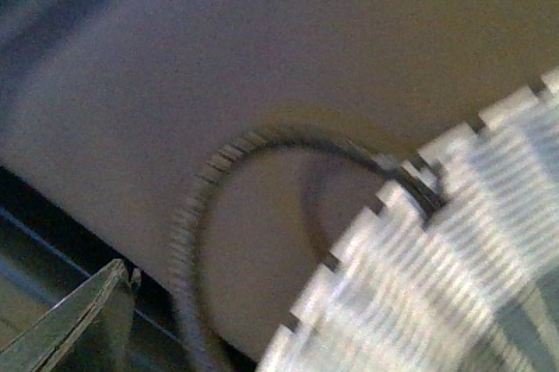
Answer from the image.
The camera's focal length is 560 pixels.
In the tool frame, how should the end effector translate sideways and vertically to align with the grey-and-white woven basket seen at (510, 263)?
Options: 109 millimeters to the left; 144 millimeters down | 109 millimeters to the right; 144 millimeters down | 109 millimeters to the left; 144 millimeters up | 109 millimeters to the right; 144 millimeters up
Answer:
109 millimeters to the right; 144 millimeters down
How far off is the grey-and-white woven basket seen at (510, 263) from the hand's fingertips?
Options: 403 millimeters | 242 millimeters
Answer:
242 millimeters
